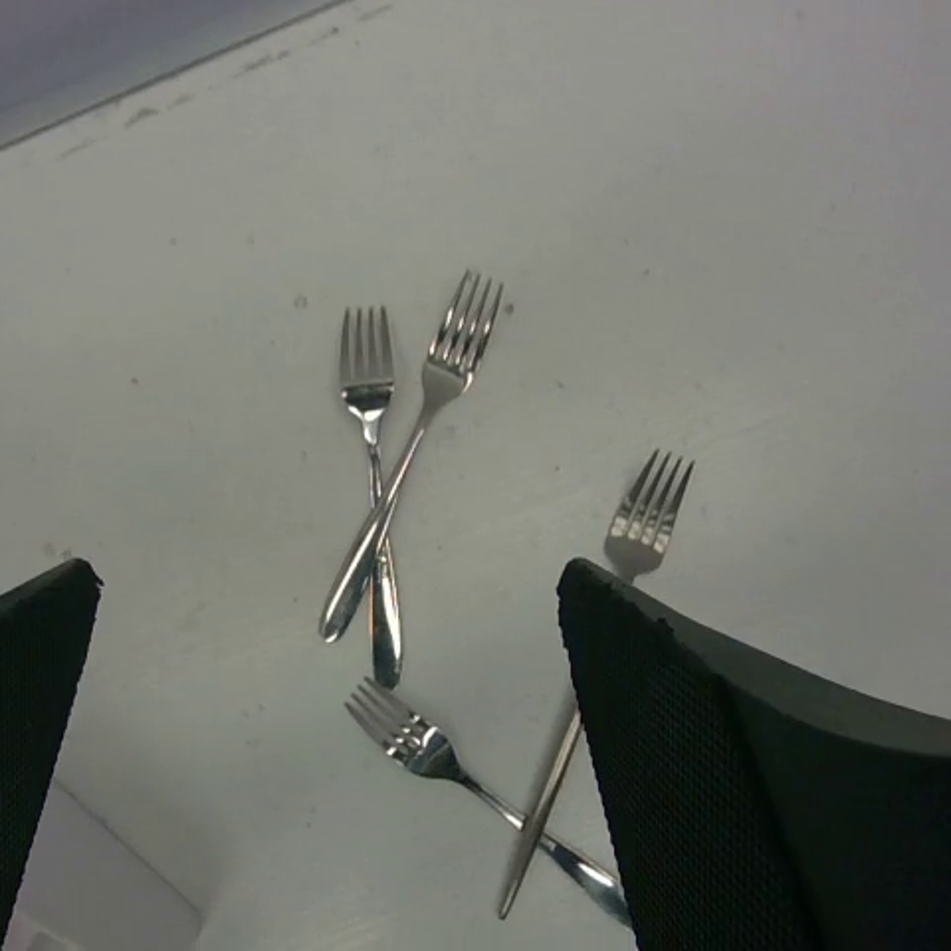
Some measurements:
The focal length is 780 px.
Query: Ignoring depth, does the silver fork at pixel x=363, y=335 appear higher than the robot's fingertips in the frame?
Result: Yep
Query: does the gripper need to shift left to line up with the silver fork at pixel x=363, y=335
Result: Nope
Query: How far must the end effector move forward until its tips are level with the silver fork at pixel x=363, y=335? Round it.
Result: ~24 centimeters
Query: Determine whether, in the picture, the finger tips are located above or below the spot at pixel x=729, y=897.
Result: Above
